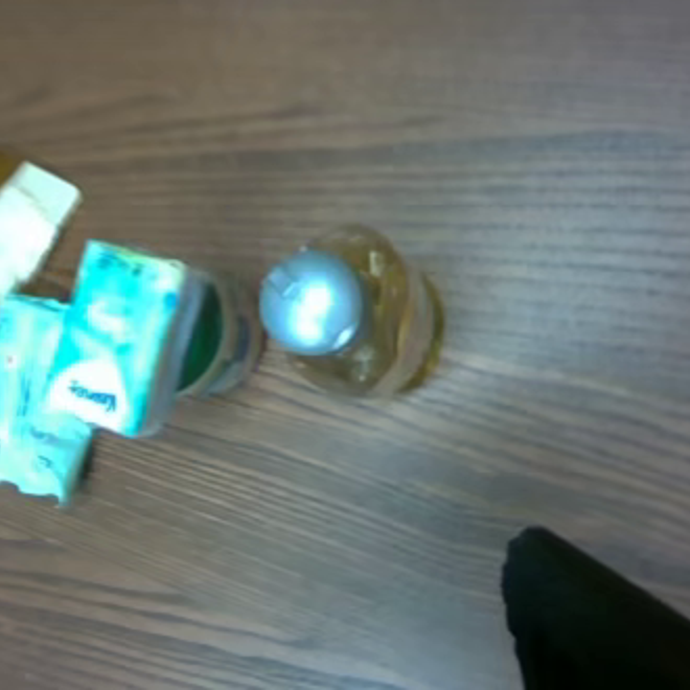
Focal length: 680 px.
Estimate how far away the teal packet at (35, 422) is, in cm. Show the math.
Real size ≈ 11.3 cm
Edge pixels: (23, 489), (57, 302)
Apparent size = √((57 − 23)² + (489 − 302)²) = 190 px
Distance = focal length × real size ÷ apparent size = 680 × 11.3 ÷ 190 = 40.4 cm
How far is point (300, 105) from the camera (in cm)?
38.2
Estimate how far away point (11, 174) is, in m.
0.43
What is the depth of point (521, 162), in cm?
33.6
